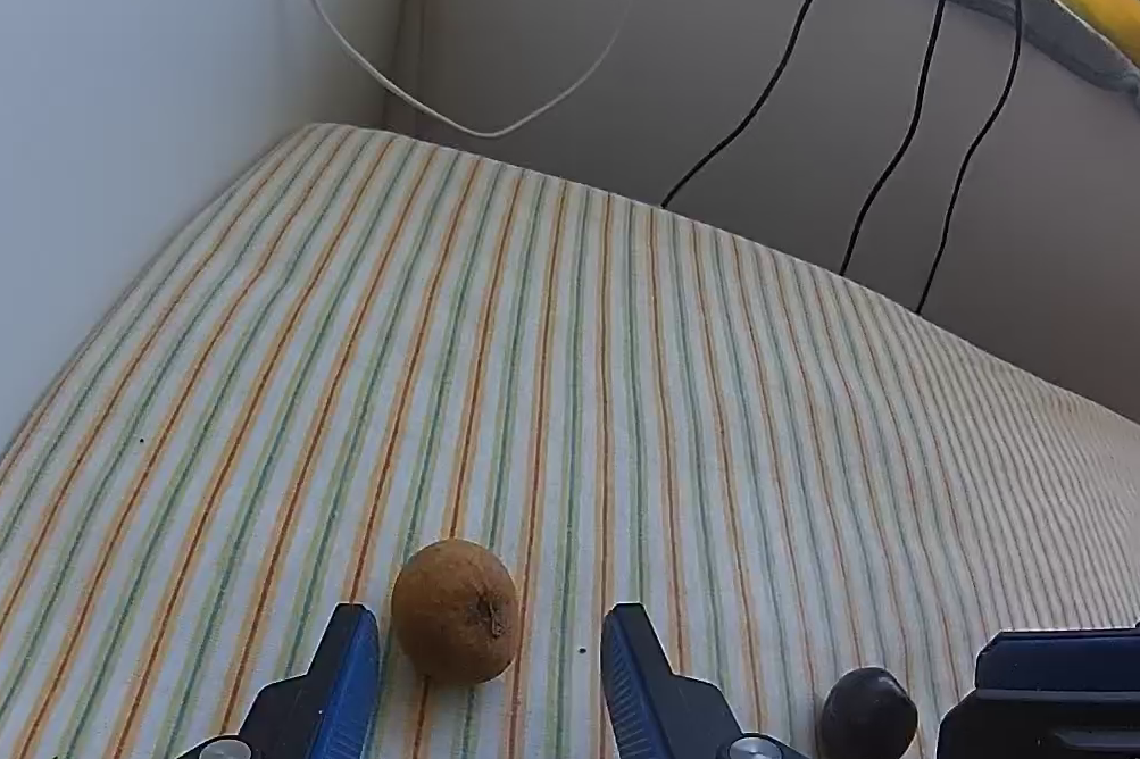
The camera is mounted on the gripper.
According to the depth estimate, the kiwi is 12 cm from the camera.
